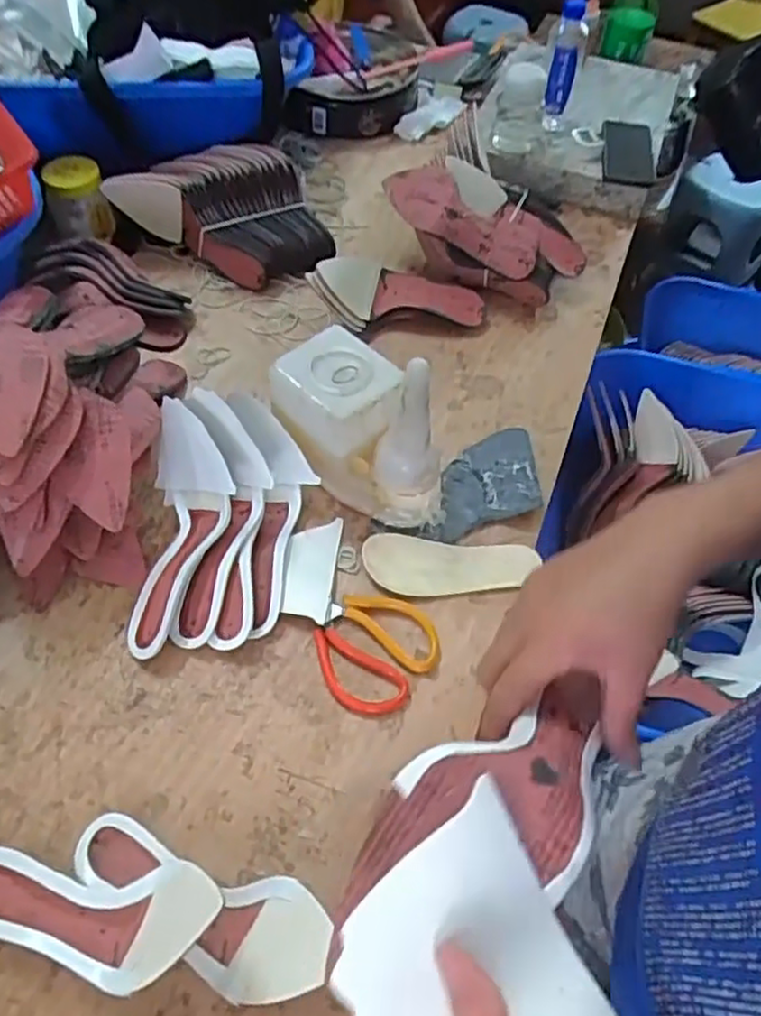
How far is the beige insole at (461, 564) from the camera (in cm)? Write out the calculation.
Opposite edges: (360, 549), (540, 565)
Actual size: about 18.5 cm
Apparent size = sqrt((540 - 360)^2 + (565 - 549)^2) = 181 px
Focal length: about 710 px
Depth = focal length * actual size / apparent size = 710 * 18.5 / 181 = 72.6 cm
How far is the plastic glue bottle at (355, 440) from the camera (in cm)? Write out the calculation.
Opposite edges: (354, 336), (355, 511)
Actual size: about 18.3 cm
Apparent size = sqrt((355 - 354)^2 + (511 - 336)^2) = 175 px
Depth = focal length * actual size / apparent size = 710 * 18.3 / 175 = 74.2 cm
